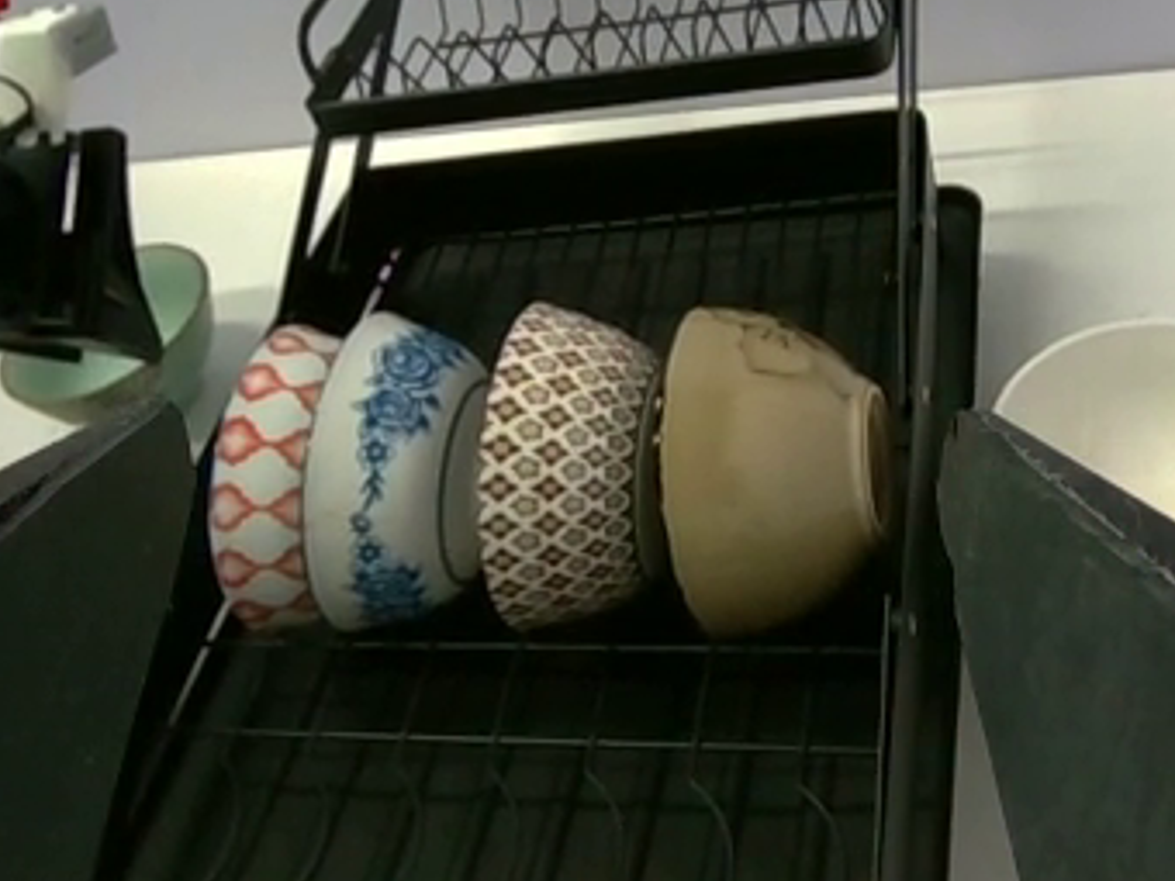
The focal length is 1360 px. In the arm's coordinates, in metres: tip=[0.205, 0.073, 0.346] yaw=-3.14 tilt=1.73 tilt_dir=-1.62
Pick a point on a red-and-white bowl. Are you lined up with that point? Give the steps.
Red-and-white bowl: pixel (274, 471)
Where the gripper would land if lowered straight down: below the image
Offset right in the image ≈ -0.184 m
Offset up in the image ≈ 0.209 m
Image right, in the arm's axes = (cos(yaw), sin(yaw)) = (cos(-3.14), sin(-3.14)) = (-1.000, -0.002)
Image up, in the arm's axes = (-sin(yaw), cos(yaw)) = (0.002, -1.000)
Move = offset right × image right + offset up × image up = -0.184 × (-1.000, -0.002) + 0.209 × (0.002, -1.000) = (0.184, -0.209) m
Target = tip + move = (0.205, 0.073) + (0.184, -0.209) = (0.389, -0.136) m
Distance to move = √(0.184² + (-0.209)²) = 0.278 m
Lined up (within 0.02 m)? 0.278 ≥ 0.02, so no
